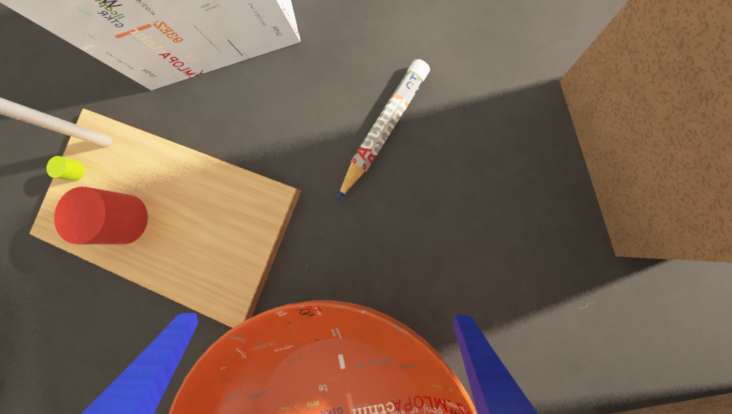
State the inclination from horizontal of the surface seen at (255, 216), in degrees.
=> 0
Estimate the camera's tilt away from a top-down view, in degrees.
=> 10
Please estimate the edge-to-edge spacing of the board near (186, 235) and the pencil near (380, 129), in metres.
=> 0.023
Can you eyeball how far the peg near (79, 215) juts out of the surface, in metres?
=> 0.029
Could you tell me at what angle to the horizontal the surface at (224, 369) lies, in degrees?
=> 61
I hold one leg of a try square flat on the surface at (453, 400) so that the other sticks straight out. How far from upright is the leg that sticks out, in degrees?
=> 55
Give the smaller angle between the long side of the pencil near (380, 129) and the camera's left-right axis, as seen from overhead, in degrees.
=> 58
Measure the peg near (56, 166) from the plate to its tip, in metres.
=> 0.012
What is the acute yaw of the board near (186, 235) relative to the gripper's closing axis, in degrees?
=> 21
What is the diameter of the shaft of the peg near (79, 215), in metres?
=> 0.029
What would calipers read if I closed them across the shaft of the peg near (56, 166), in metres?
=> 0.013
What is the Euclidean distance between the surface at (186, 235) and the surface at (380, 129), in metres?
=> 0.124
